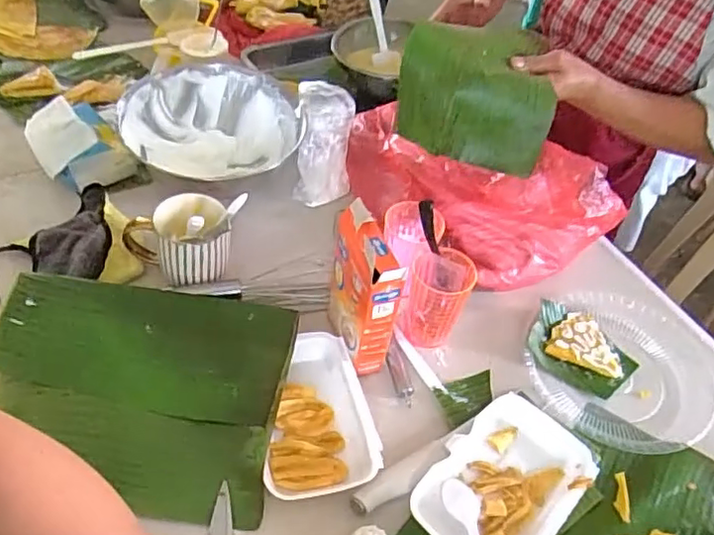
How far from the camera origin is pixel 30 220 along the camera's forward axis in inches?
31.58

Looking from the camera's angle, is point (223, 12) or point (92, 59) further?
point (223, 12)

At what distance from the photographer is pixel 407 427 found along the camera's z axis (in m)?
0.65

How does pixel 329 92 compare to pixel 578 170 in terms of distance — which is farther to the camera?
pixel 329 92

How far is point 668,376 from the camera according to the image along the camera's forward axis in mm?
708

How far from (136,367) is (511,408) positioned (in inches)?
15.56

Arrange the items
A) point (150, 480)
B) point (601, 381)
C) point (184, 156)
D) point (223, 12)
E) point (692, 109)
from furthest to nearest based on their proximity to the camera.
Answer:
1. point (223, 12)
2. point (184, 156)
3. point (692, 109)
4. point (601, 381)
5. point (150, 480)

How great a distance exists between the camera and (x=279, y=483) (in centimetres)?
57.2

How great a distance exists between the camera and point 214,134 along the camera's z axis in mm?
892

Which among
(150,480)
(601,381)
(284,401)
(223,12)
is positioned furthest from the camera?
(223,12)

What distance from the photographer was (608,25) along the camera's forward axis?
79.8 centimetres

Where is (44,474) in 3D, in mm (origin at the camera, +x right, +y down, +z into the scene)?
(-178, 118, 337)

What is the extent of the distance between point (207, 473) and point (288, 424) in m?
0.09

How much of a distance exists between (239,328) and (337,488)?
0.20 m

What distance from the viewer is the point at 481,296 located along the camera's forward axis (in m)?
0.78

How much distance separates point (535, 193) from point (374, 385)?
0.30m

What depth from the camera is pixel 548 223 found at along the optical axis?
0.76 m

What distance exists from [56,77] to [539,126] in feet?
2.44

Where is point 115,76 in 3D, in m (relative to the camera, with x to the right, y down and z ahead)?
(-0.389, -0.306, 0.984)

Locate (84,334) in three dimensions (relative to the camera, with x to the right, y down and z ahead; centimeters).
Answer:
(-29.3, 7.2, 64.4)

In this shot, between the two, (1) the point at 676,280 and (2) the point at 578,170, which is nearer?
(2) the point at 578,170

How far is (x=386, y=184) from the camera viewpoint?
33.25 inches

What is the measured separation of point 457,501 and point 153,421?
30.5 cm
